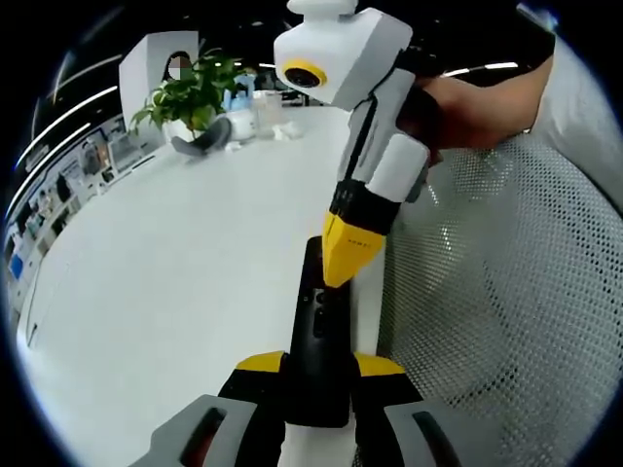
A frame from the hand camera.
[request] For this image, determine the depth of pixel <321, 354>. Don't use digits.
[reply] one hundred two millimetres
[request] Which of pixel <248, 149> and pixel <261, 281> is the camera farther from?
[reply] pixel <248, 149>
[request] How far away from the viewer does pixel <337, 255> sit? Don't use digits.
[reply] one hundred twelve millimetres
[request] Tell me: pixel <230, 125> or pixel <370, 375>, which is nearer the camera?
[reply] pixel <370, 375>
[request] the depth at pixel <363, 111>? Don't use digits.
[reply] one hundred eight millimetres
